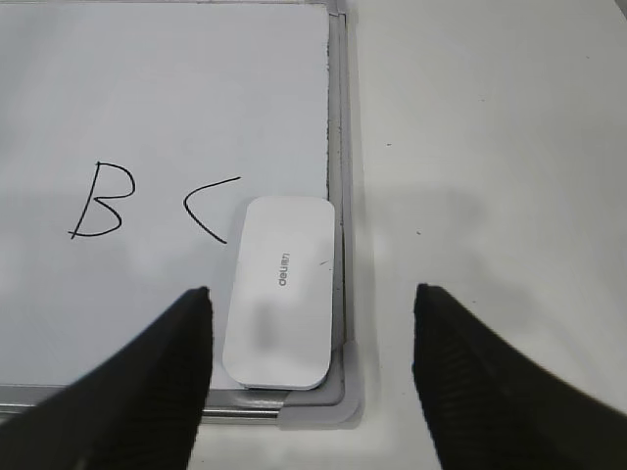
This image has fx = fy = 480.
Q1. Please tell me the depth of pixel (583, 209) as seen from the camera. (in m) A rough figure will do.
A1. 0.38 m.

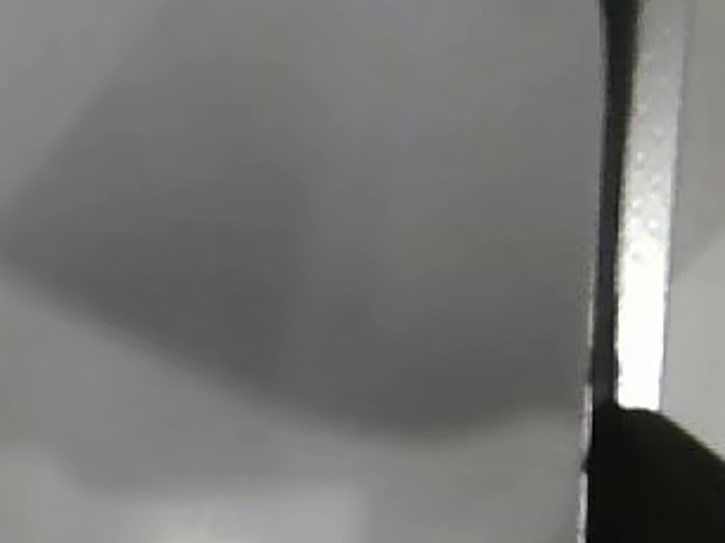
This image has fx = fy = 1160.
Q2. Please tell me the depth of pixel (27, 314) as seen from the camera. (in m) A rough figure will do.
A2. 0.10 m.

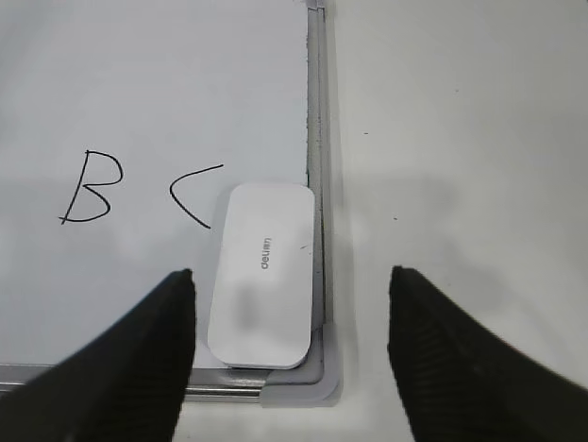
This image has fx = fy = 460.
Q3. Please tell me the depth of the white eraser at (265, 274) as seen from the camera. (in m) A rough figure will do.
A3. 0.30 m.

